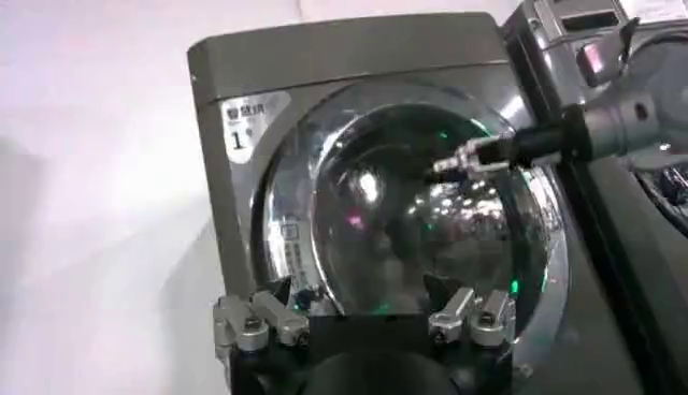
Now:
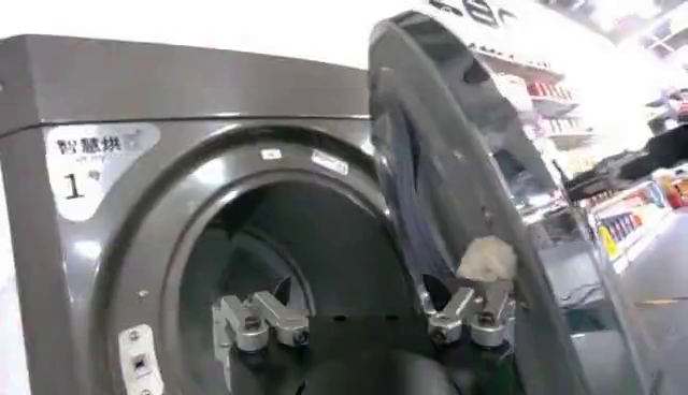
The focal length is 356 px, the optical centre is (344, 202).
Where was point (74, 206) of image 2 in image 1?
[238, 154]
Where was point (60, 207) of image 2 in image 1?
[230, 155]
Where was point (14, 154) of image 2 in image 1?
[205, 121]
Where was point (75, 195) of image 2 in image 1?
[238, 147]
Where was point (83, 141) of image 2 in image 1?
[241, 108]
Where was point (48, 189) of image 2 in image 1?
[223, 143]
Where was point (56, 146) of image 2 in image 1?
[226, 113]
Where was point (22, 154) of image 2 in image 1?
[209, 120]
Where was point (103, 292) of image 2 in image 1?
[258, 213]
